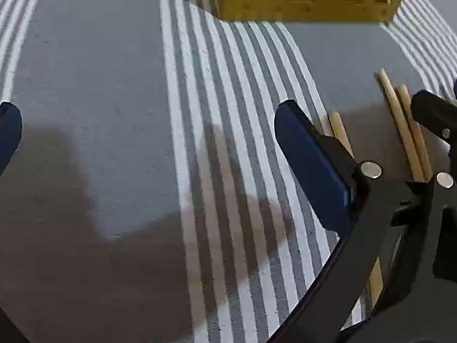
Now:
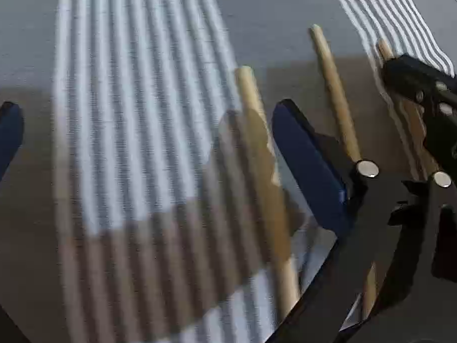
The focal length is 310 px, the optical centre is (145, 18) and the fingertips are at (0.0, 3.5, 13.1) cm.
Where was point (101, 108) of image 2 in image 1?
[218, 159]
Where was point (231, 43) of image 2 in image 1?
[318, 92]
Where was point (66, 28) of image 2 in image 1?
[176, 85]
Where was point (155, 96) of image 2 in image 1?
[263, 145]
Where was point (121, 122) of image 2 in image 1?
[236, 171]
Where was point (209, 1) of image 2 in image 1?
[295, 54]
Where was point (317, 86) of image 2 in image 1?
[389, 125]
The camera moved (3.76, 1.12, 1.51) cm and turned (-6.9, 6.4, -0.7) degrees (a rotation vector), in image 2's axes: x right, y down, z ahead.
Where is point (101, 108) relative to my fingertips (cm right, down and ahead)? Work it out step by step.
In image 1: (218, 159)
Lens distortion: too large to triangulate
Depth by eye ≈ 12.9 cm
Right of the camera ≈ -1.9 cm
Down from the camera ≈ 3.9 cm
Offset = (right, down, depth) − fingertips = (-1.9, 3.9, 12.9) − (0.0, 3.5, 13.1) = (-1.9, 0.4, -0.2) cm
If I closed now, would that point be between the fingertips? yes
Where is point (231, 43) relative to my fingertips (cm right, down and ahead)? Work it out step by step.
In image 1: (318, 92)
Lens distortion: too large to triangulate
Depth by eye ≈ 15.4 cm
Right of the camera = (x − centre x) × depth / focal length = (231 − 145) × 15.4 / 310 = 4.3 cm
Down from the camera = (y − centre y) × depth / focal length = (43 − 18) × 15.4 / 310 = 1.2 cm
Offset = (right, down, depth) − fingertips = (4.3, 1.2, 15.4) − (0.0, 3.5, 13.1) = (4.3, -2.3, 2.3) cm
If I closed now, would that point be between the fingertips? no
